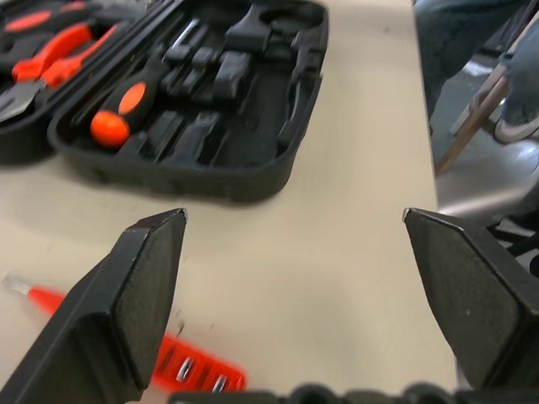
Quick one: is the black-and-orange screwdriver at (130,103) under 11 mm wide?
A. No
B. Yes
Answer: A.
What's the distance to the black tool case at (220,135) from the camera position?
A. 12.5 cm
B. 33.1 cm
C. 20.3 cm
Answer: C.
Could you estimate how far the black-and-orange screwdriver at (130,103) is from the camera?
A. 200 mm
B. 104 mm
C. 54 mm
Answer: A.
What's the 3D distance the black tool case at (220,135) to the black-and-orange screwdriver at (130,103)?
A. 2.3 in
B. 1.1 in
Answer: A.
